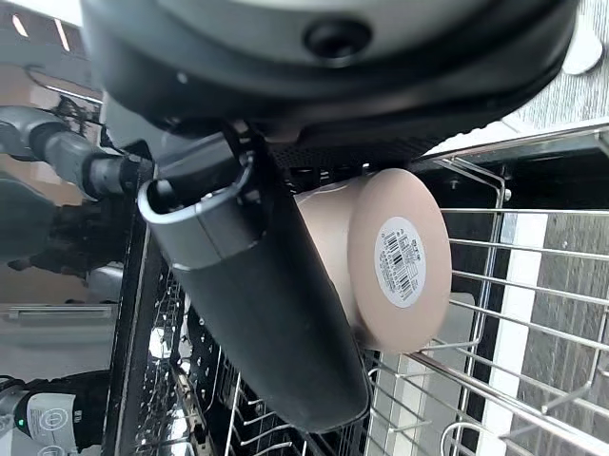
How much farther into the scene does pixel (373, 233) lie than pixel (276, 281)?

1.4 in

For this image, determine the depth of pixel (589, 127).

4.6 in

Which one is less deep in the scene, pixel (284, 75) or pixel (227, 315)?

Pixel (284, 75)

